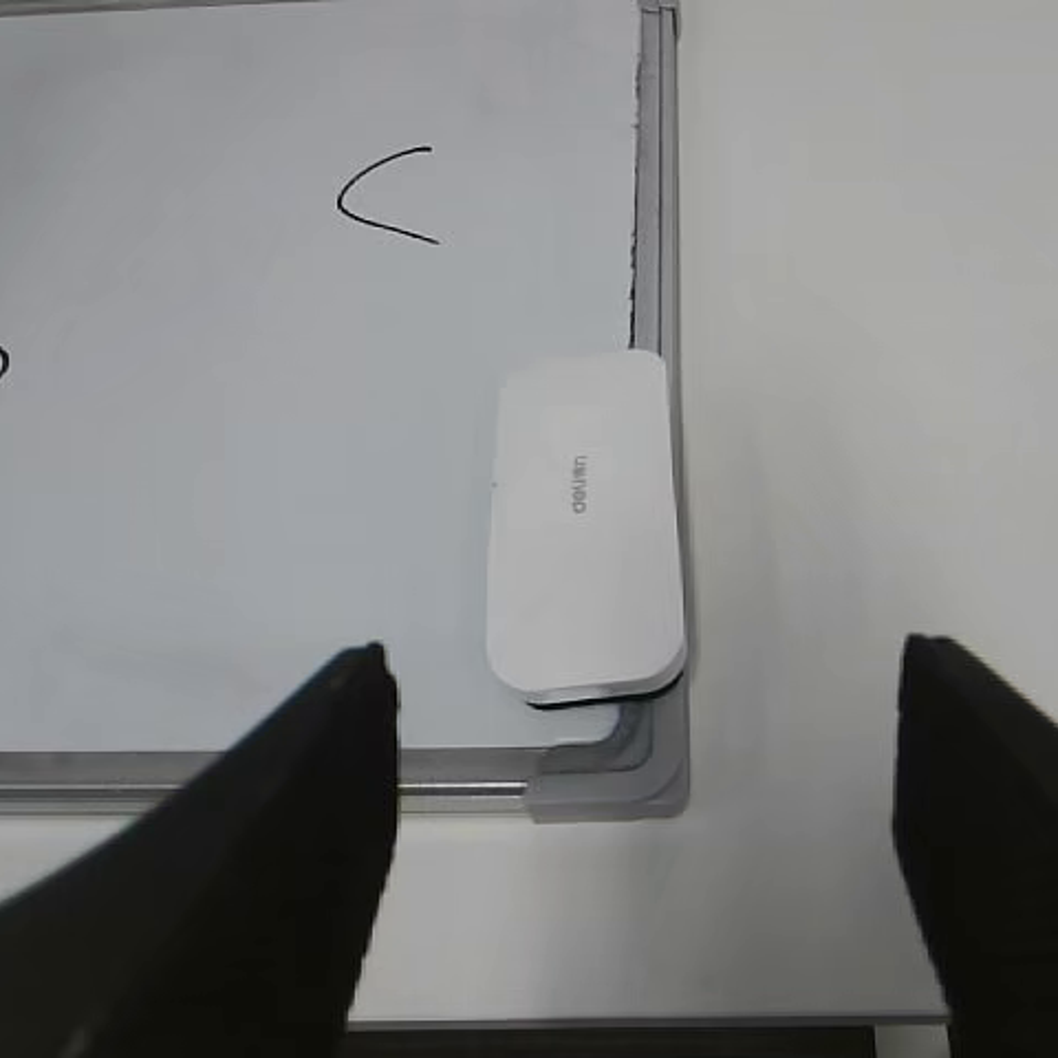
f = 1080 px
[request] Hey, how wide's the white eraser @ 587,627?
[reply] Probably around 5.8 cm.
